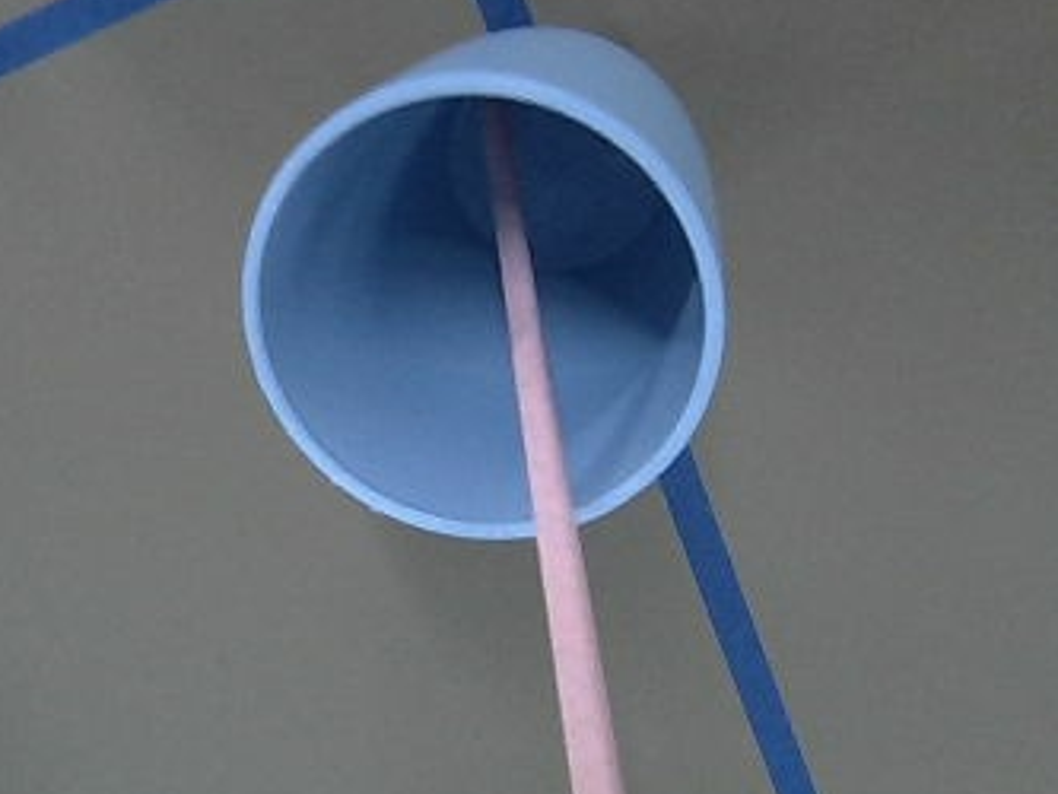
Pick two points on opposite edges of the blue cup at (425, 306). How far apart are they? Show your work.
Real span ≈ 7.8 cm
Edge pixels: (253, 352), (717, 230)
Apparent span = √((717 - 253)² + (352 - 230)²) = 480 px
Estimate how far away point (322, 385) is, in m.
0.264
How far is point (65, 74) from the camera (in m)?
0.345
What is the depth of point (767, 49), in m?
0.305
